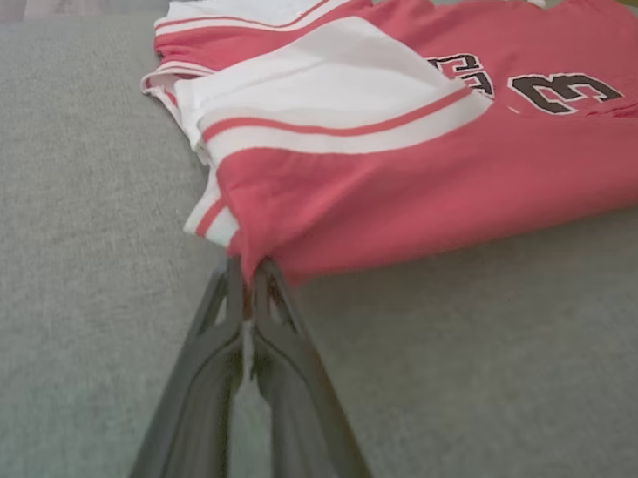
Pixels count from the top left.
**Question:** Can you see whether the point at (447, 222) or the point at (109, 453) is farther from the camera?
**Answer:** the point at (447, 222)

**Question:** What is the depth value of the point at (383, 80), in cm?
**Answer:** about 20.1 cm

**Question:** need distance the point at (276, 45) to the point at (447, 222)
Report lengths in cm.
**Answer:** about 16.6 cm

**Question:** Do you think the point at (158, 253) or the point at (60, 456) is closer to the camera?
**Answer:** the point at (60, 456)

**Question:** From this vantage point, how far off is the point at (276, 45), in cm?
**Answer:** about 25.3 cm

